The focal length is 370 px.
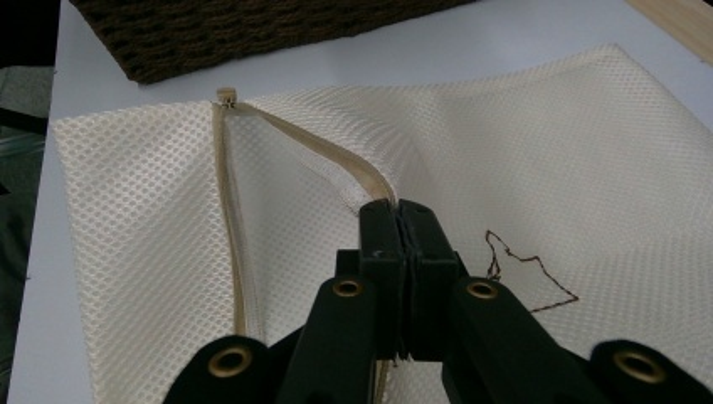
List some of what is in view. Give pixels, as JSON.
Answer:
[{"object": "thin brown thread", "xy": [540, 263]}]

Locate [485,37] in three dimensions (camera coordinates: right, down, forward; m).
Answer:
(0.112, -0.142, 0.315)

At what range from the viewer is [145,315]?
0.162 meters

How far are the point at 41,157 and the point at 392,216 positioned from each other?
1.464 meters

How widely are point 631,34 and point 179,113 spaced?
0.355 m

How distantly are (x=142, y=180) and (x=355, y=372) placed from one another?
15.1cm

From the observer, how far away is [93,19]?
0.836 feet

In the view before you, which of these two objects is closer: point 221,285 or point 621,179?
point 221,285

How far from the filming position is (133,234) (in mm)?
161

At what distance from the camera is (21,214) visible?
14.33 inches

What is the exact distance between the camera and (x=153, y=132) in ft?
0.542

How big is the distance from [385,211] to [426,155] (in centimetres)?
15.2

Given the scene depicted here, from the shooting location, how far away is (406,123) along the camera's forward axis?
25.7 centimetres

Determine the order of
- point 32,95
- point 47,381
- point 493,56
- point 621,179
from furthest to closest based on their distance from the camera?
point 32,95
point 493,56
point 621,179
point 47,381

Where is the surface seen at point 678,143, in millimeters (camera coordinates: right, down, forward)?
(215, -38, 242)

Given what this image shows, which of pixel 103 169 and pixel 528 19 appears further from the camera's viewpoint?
pixel 528 19

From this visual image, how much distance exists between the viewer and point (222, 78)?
1.011ft

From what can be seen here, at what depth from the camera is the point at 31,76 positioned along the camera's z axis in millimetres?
1344
